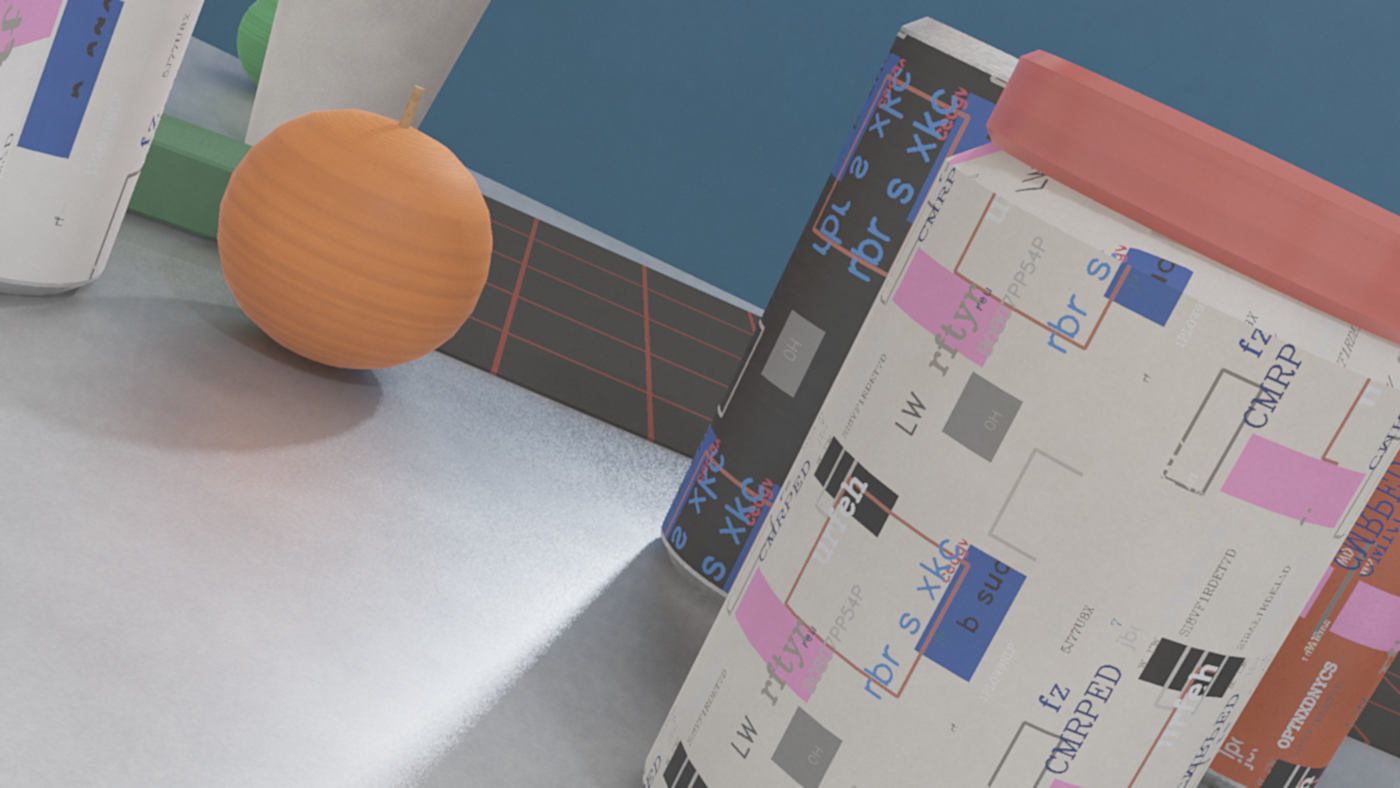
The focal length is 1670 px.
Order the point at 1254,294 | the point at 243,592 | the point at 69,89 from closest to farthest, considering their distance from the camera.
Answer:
1. the point at 1254,294
2. the point at 243,592
3. the point at 69,89

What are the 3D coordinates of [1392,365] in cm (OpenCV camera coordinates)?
(9.3, -0.4, 22.4)

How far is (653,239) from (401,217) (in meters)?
0.70

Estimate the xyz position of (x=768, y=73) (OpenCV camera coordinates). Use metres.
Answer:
(0.043, -0.199, 1.041)

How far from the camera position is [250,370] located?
38.0cm

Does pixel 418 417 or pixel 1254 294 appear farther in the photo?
pixel 418 417

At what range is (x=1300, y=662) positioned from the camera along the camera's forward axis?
0.39 m

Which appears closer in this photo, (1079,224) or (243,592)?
(1079,224)

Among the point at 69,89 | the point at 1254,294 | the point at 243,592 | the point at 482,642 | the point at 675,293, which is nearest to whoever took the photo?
the point at 1254,294

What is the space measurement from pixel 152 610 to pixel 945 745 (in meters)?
0.13

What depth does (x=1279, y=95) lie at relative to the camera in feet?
3.31

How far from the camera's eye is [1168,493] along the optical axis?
219 mm

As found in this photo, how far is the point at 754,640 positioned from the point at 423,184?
6.77 inches

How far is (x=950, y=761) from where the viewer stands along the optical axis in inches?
9.06

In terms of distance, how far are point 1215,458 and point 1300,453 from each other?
0.01m

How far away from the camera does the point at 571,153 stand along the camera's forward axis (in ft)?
3.50

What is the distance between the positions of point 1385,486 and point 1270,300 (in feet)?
0.62

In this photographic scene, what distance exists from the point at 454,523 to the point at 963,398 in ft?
0.50

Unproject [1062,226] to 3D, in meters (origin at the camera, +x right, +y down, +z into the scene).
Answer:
(0.048, -0.022, 0.221)

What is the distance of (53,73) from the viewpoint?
0.34m

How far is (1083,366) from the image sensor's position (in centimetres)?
21.8

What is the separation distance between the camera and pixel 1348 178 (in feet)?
3.33

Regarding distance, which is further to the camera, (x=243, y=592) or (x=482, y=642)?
(x=482, y=642)
